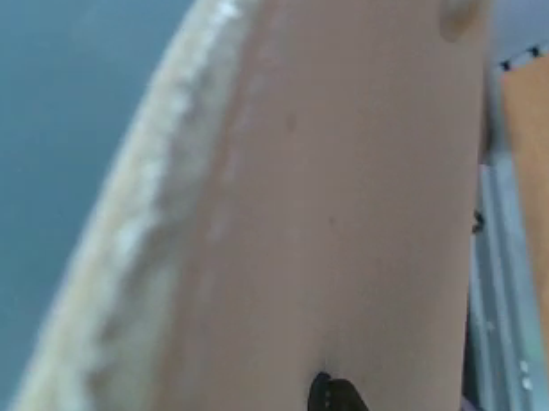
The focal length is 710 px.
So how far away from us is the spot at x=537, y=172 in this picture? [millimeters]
551 millimeters.
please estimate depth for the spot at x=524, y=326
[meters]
0.488 meters.
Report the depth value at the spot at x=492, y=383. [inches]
19.0 inches.
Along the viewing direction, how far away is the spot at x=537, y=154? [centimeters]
56.0 centimeters.
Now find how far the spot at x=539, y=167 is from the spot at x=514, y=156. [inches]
1.1 inches.
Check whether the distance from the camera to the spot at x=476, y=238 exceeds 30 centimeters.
Yes.
